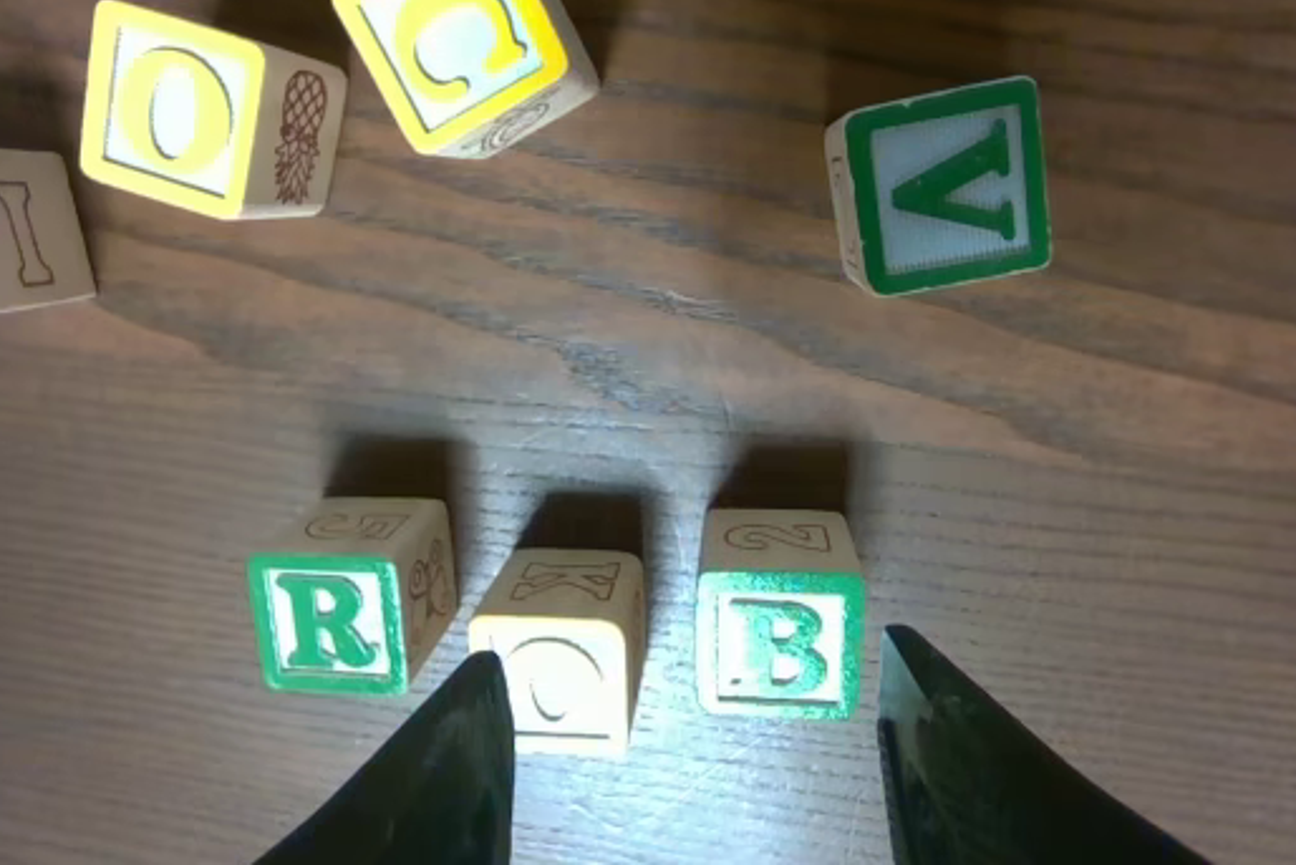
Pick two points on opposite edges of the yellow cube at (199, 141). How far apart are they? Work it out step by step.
Real size ≈ 2.9 cm
Edges: (181, 205), (231, 35)
Size in the image = √((231 − 181)² + (205 − 35)²) = 177 px
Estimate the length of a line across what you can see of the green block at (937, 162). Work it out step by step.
Real size ≈ 2.9 cm
Edges: (925, 97), (960, 283)
Size in the image = √((960 − 925)² + (283 − 97)²) = 189 px
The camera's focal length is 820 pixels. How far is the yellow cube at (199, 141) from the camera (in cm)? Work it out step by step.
Distance = focal length × real size ÷ size in the image = 820 × 2.9 ÷ 177 = 13.4 cm
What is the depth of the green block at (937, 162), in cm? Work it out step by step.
Distance = focal length × real size ÷ size in the image = 820 × 2.9 ÷ 189 = 12.6 cm
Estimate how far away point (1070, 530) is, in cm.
17.1
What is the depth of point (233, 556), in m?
0.19
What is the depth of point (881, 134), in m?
0.13
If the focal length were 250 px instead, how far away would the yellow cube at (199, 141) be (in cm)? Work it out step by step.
Distance = focal length × real size ÷ size in the image = 250 × 2.9 ÷ 177 = 4.1 cm
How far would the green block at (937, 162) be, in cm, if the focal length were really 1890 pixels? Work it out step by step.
Distance = focal length × real size ÷ size in the image = 1890 × 2.9 ÷ 189 = 29.0 cm
